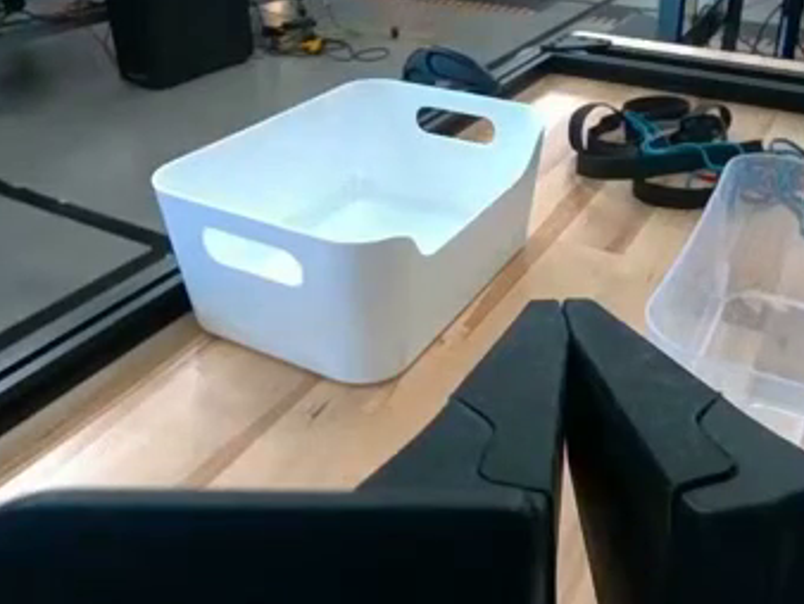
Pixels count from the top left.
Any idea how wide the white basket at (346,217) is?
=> 7.9 inches.
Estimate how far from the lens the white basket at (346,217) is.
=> 19.4 inches.
